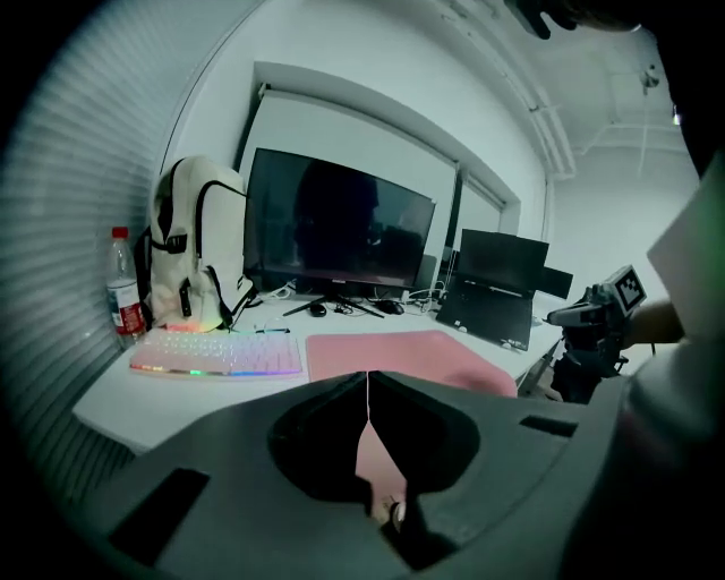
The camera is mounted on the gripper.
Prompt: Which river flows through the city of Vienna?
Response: The Danube flows through Vienna.

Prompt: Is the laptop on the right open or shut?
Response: Open

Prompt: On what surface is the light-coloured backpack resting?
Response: A white desk

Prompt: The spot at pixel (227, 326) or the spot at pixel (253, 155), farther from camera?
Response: the spot at pixel (253, 155)

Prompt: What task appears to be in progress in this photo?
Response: Operating hand-held grippers at a desk

